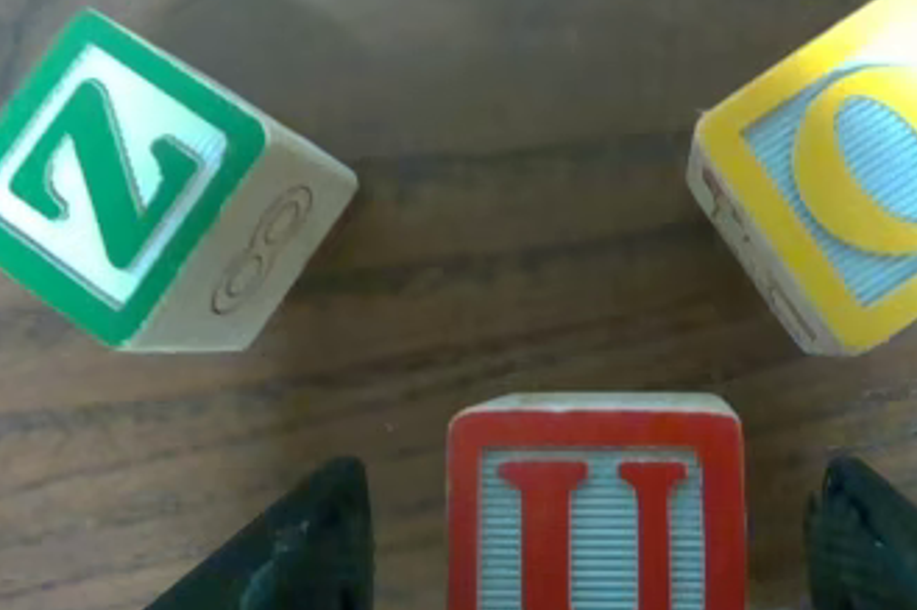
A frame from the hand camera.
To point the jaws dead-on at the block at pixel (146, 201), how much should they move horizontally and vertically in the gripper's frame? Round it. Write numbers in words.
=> Left by five centimetres and up by three centimetres
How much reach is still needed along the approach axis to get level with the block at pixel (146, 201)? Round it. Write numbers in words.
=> Two centimetres
